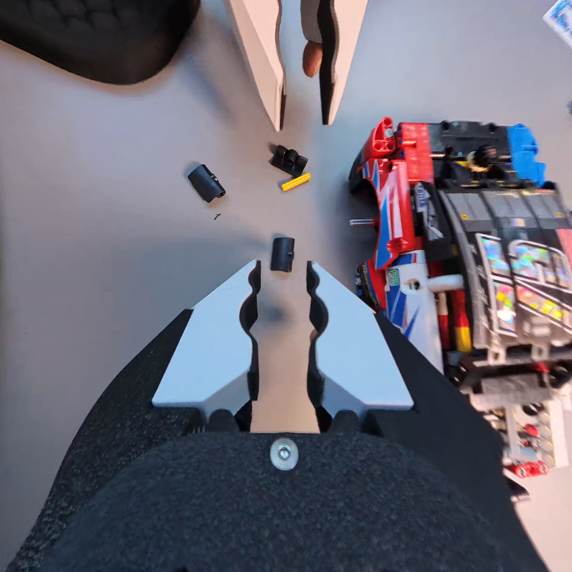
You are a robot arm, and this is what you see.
Weighing the spot at pixel x=402, y=60 against the spot at pixel x=476, y=401 for camera distance, the nearer is the spot at pixel x=476, y=401.
Weighing the spot at pixel x=208, y=203 against the spot at pixel x=336, y=332 for camera distance, the nearer is the spot at pixel x=336, y=332.
Weighing the spot at pixel x=502, y=324 against the spot at pixel x=283, y=173 for camera distance, the nearer is the spot at pixel x=502, y=324.
The distance separating the spot at pixel x=208, y=203 and the spot at pixel x=502, y=324 is roughly 186 mm.
The distance between the lens and the spot at pixel x=336, y=341 is 81 mm.
